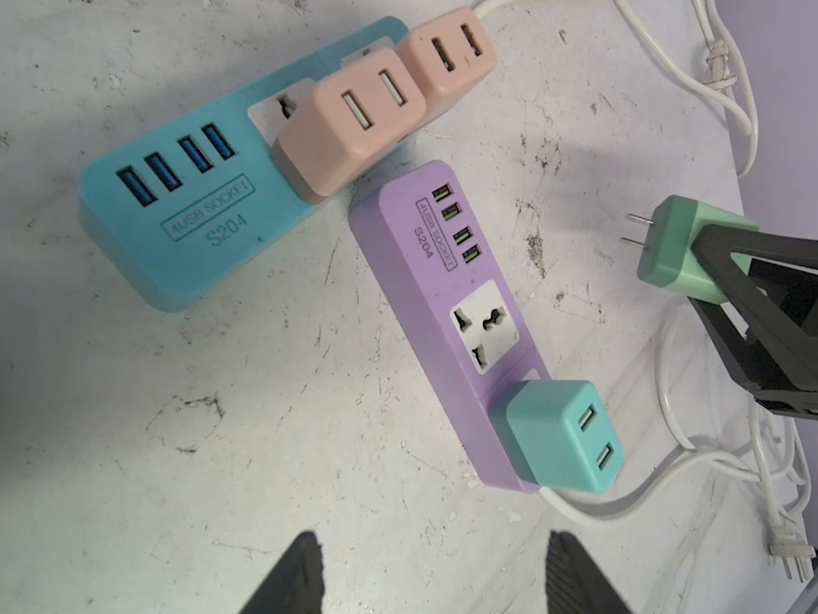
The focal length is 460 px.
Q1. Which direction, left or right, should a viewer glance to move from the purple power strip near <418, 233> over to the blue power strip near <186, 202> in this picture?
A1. left

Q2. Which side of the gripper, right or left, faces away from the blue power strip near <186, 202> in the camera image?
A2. right

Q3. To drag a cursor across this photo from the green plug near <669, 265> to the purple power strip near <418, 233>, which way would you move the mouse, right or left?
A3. left

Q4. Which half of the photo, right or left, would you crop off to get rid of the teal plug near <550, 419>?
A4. right

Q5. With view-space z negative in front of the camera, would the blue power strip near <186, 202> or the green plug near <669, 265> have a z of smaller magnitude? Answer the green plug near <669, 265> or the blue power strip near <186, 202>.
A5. the blue power strip

